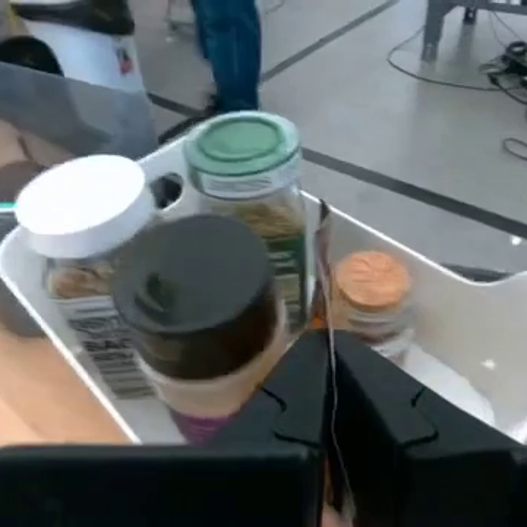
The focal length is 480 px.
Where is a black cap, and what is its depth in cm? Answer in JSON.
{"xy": [192, 278], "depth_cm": 12.3}
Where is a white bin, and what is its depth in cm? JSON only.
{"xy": [504, 335], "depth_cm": 18.4}
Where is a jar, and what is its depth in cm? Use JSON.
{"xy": [240, 147], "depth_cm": 17.5}
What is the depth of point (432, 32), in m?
2.399
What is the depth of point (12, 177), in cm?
36.9
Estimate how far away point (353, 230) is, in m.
0.222
